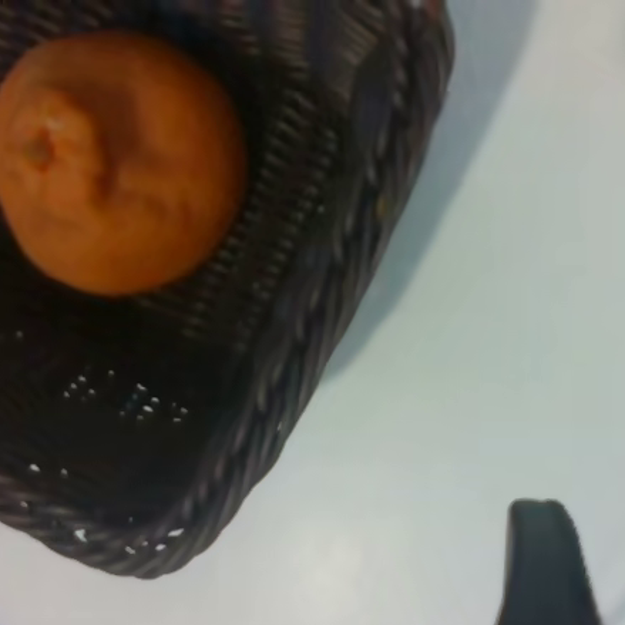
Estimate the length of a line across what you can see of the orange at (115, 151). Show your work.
Real size ≈ 8.2 cm
Opposite edges: (86, 35), (150, 289)
Size in the image = √((150 − 86)² + (289 − 35)²) = 262 px
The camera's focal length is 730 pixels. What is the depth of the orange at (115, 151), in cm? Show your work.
Depth = focal length × real size / size in the image = 730 × 8.2 / 262 = 22.8 cm
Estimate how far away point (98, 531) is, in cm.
20.1
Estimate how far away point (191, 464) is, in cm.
22.4
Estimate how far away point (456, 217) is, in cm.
26.5
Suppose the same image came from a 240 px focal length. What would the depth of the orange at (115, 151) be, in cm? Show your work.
Depth = focal length × real size / size in the image = 240 × 8.2 / 262 = 7.5 cm
